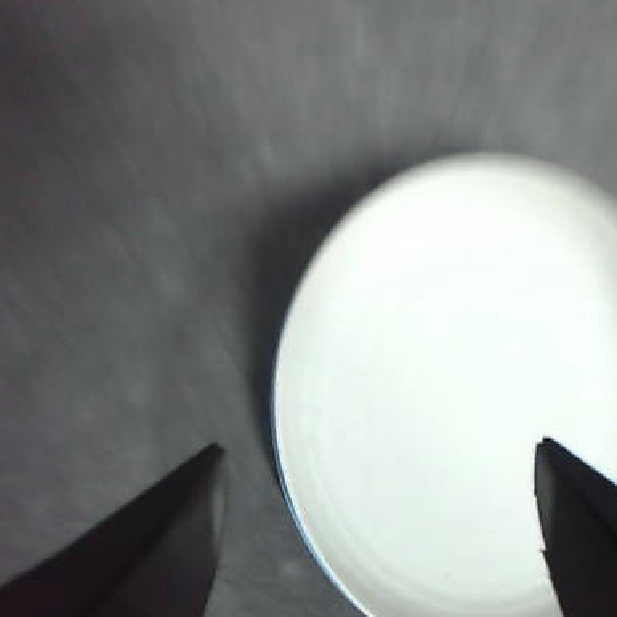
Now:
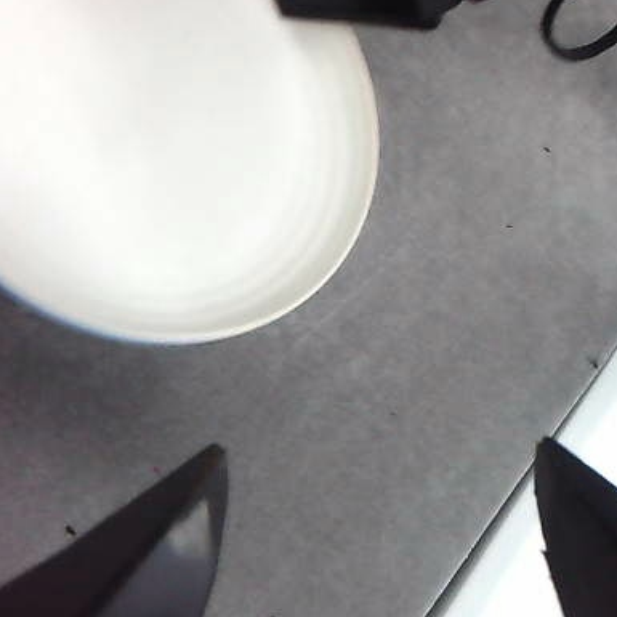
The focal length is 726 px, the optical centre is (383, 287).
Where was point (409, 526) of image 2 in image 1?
out of view
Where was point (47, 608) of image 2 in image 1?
on the gripper
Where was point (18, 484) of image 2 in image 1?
out of view
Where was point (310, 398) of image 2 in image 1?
out of view
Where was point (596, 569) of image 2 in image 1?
on the gripper
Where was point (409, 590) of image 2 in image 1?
out of view
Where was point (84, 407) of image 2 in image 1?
out of view
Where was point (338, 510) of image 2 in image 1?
out of view
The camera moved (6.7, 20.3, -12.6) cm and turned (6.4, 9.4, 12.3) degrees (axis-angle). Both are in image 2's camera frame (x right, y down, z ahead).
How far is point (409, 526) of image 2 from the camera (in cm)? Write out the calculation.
Match in image 1: out of view, so can't triangulate
Depth by eye ≈ 38.1 cm
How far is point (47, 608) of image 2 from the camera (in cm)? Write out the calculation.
Match in image 1: it moves with the camera, so can't triangulate
Depth by eye ≈ 7.5 cm
